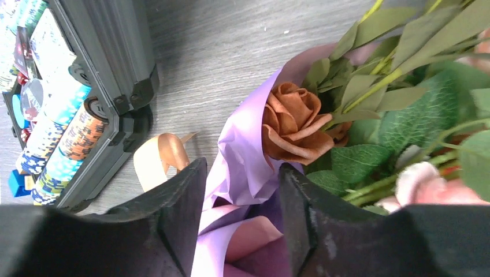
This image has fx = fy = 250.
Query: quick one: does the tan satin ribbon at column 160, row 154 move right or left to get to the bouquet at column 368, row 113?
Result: right
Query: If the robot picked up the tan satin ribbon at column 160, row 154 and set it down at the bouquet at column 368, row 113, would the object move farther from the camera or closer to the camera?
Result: closer
